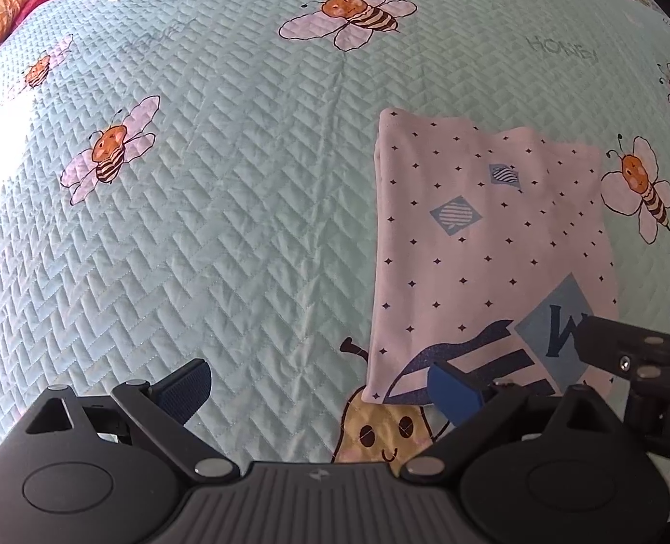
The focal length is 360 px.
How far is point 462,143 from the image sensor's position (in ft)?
0.86

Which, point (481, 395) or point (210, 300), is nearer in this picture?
point (481, 395)

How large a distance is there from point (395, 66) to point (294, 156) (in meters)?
0.16

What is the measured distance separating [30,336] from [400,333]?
0.34 meters

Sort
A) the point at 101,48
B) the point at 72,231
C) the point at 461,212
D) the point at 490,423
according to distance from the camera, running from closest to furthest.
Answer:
the point at 490,423 → the point at 461,212 → the point at 72,231 → the point at 101,48

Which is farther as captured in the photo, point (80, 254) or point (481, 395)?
point (80, 254)

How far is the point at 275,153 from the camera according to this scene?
0.30 metres

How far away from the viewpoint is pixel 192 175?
296mm

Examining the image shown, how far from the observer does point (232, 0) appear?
0.40 metres

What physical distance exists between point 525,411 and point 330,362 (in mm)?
167

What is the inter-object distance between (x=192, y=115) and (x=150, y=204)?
108 millimetres

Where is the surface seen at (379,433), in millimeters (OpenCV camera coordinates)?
(31, 107, 220)

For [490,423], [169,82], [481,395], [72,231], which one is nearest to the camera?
[490,423]

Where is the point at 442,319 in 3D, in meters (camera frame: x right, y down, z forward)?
(0.069, 0.030, 0.223)

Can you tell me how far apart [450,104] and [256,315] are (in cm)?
26.1

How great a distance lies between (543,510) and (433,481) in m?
0.02

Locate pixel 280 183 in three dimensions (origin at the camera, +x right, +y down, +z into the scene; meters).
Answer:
(-0.045, -0.072, 0.287)

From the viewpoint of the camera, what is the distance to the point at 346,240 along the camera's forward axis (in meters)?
0.27

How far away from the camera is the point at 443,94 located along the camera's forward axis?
312mm

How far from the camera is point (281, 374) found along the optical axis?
0.780ft

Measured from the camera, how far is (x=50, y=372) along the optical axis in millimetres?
242

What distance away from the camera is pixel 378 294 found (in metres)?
0.24

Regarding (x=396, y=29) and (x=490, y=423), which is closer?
(x=490, y=423)
